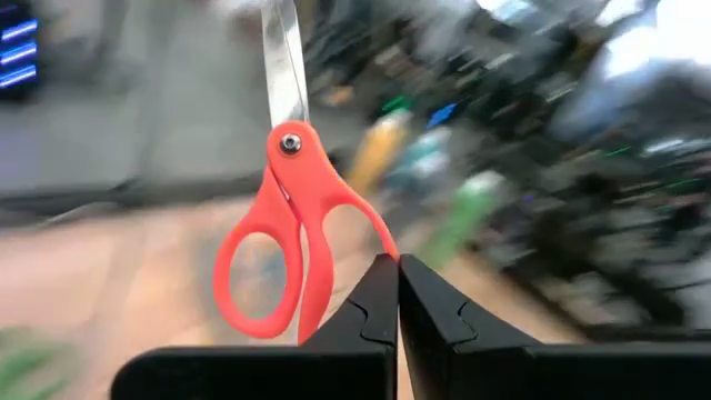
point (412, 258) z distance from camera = 4.1 in
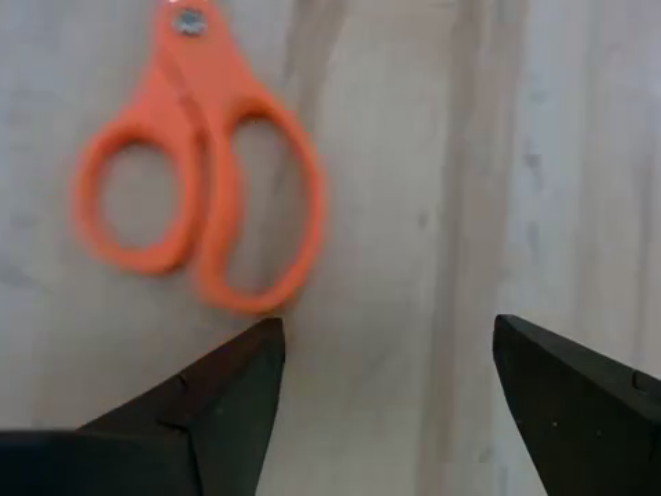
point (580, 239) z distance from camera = 5.4 in
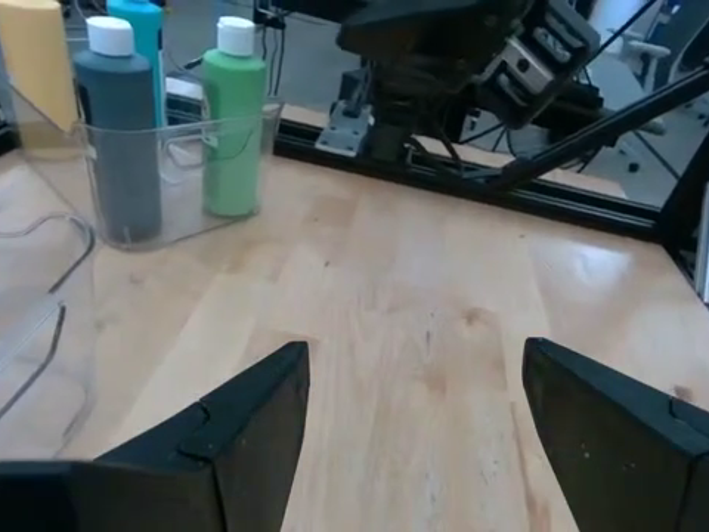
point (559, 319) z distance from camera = 16.3 in
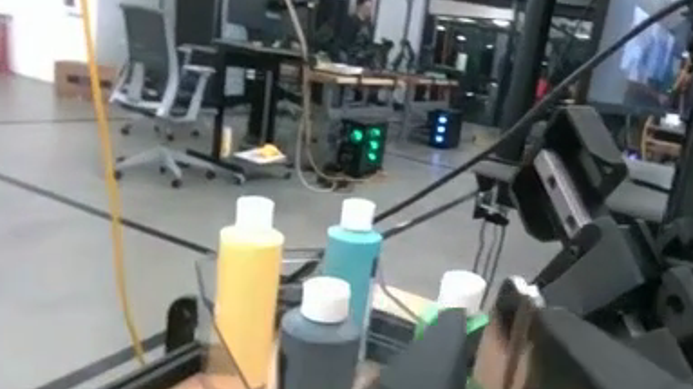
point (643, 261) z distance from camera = 7.5 in
